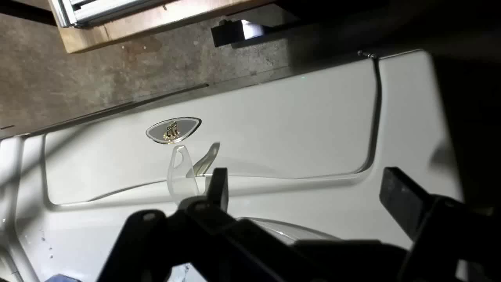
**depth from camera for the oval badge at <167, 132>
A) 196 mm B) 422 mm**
B) 422 mm

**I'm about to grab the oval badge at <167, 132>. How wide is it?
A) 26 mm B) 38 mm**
B) 38 mm

